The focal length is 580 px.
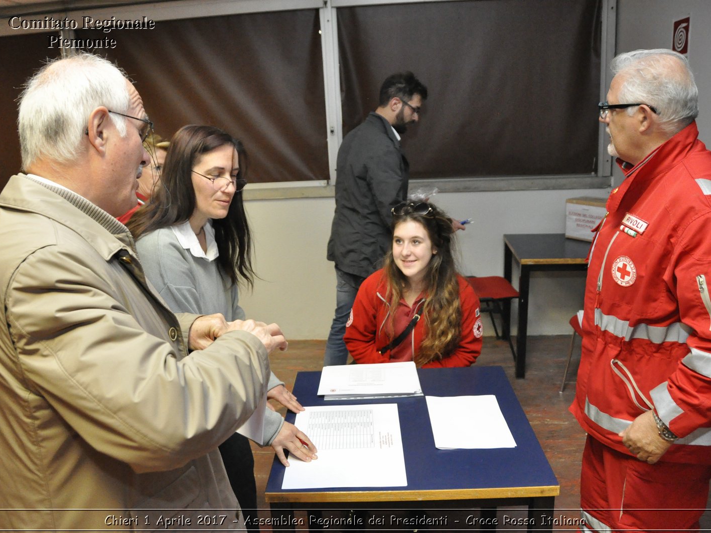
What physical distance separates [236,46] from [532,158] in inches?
89.2

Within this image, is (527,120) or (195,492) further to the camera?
(527,120)

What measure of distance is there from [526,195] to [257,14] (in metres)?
2.31

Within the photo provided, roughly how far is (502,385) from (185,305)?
1014 mm

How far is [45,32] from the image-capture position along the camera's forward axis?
4.08 m

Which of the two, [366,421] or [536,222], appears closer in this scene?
[366,421]

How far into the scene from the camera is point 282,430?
1.47m

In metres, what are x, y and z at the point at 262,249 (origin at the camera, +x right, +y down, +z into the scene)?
(-0.71, -0.13, 4.40)

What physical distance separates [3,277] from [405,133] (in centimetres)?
363

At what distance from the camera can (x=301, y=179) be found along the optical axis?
170 inches

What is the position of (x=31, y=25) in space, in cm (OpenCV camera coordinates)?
(-229, -170, 403)

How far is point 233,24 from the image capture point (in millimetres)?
4041

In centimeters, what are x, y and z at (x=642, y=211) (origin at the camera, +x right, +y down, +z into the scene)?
(76, -14, 154)

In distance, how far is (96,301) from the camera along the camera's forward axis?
32.2 inches

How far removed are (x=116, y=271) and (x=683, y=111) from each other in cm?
143

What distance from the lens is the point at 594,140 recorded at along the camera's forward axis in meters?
4.13

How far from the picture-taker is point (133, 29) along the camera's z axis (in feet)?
13.3

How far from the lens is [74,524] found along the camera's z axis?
0.91 meters

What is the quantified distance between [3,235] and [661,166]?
4.93 feet

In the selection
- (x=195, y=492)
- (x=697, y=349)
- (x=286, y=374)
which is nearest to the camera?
(x=195, y=492)

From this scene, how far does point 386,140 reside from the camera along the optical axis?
3240 mm

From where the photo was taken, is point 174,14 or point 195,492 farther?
point 174,14

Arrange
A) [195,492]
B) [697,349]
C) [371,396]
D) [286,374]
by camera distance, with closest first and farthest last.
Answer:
[195,492] → [697,349] → [371,396] → [286,374]
